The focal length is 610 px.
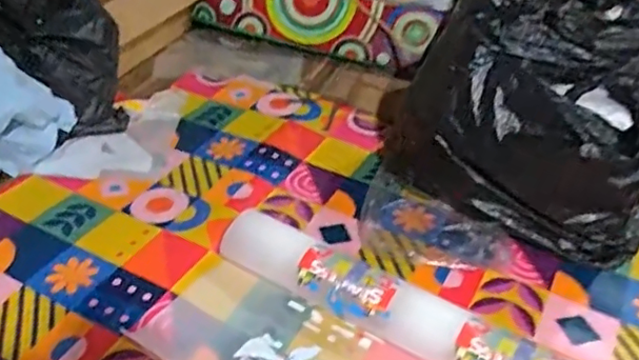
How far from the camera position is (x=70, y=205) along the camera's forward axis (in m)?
1.113

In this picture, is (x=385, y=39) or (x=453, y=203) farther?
(x=385, y=39)

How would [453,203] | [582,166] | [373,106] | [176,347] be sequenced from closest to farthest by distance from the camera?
[176,347] → [582,166] → [453,203] → [373,106]

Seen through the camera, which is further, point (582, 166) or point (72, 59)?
point (72, 59)

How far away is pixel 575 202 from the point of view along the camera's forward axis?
1.042 metres

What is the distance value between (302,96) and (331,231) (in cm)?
46.9

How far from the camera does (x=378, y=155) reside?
4.393 feet

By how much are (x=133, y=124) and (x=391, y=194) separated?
22.88 inches

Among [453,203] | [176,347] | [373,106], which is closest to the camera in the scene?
[176,347]

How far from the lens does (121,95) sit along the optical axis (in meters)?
1.412

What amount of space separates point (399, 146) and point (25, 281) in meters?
0.734

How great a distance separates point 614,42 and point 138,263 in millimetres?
1001

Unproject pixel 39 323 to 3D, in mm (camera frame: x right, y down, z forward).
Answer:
(-420, 215, 877)

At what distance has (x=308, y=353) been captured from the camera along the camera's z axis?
89.4cm

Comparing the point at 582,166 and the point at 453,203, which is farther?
the point at 453,203

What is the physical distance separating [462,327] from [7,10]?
104.0 cm

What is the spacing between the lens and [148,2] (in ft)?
5.431

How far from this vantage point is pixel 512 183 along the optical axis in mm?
1002

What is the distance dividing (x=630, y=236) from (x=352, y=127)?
0.594 metres

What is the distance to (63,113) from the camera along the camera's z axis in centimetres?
123.1

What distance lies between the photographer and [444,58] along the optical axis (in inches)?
46.52

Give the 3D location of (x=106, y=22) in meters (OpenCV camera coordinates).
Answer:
(-0.449, -0.328, 1.296)

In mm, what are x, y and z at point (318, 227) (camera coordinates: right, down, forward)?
(-4, 92, 1154)
